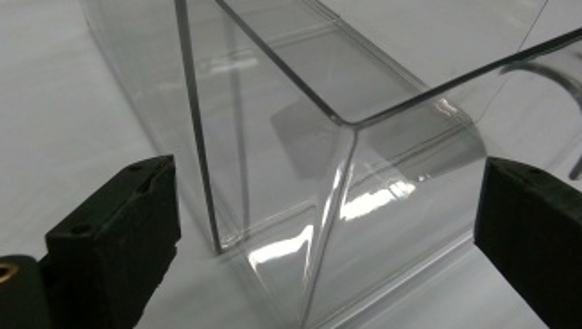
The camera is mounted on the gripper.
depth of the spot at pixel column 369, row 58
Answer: 0.247 metres.
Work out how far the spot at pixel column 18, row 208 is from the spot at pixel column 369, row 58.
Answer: 0.204 metres.
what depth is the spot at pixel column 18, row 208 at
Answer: 0.160 metres.
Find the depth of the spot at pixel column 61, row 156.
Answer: 0.178 metres.
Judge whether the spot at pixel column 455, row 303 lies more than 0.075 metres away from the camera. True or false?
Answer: True.
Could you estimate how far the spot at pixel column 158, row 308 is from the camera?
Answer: 0.138 metres.
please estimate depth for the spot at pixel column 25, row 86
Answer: 0.207 metres.
